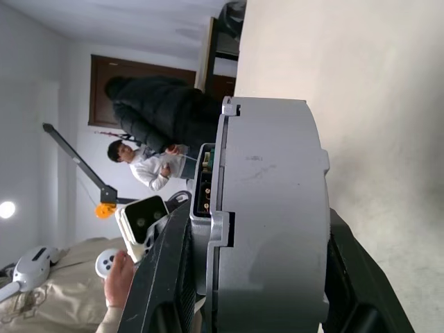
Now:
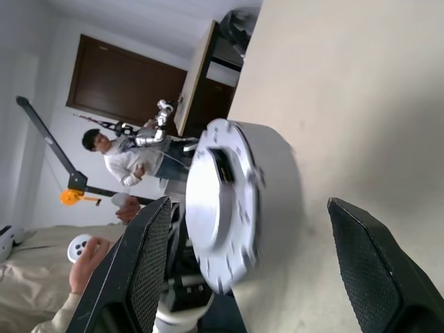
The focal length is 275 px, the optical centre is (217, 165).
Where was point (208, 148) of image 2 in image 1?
moved
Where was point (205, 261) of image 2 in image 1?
moved
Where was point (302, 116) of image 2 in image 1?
hidden
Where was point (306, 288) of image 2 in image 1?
hidden
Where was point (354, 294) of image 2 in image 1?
on the gripper
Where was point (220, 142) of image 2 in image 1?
moved
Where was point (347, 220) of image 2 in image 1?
on the gripper
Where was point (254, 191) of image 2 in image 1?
moved
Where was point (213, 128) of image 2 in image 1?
moved
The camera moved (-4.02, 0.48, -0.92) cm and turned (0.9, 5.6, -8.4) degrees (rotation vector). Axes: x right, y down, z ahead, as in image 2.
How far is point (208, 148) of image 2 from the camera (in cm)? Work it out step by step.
Match in image 1: it moved, so can't triangulate
Estimated depth ≈ 13.8 cm
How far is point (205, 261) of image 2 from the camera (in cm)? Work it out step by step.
Match in image 1: it moved, so can't triangulate
Estimated depth ≈ 13.5 cm
